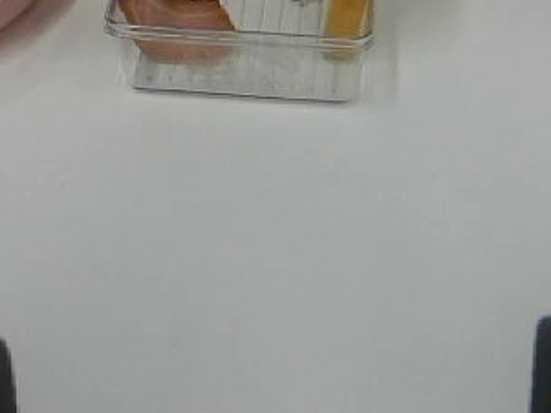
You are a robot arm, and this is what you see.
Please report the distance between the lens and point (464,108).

Depth: 47.1 cm.

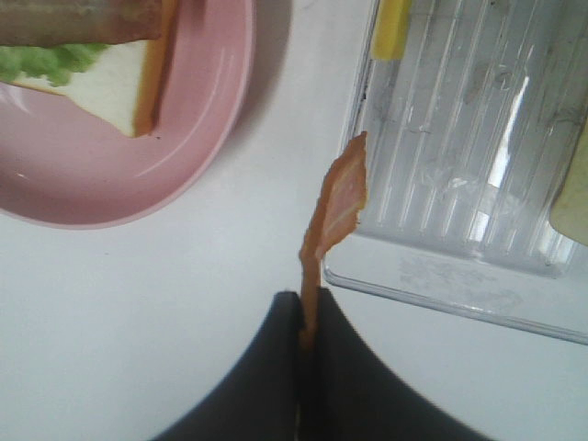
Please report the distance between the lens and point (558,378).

Depth: 26.4 cm.

